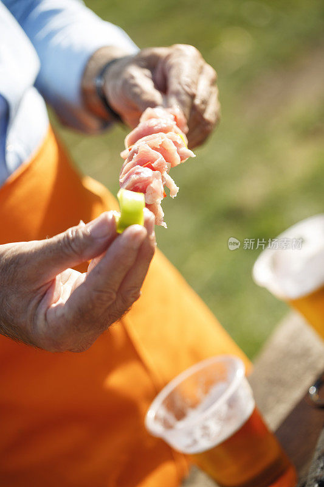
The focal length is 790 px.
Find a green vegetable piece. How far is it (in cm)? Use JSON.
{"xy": [130, 209], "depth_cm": 64.6}
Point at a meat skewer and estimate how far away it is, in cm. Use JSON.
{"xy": [154, 156], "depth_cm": 71.0}
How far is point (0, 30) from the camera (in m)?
0.883
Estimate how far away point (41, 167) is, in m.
0.892
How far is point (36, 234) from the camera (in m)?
0.873
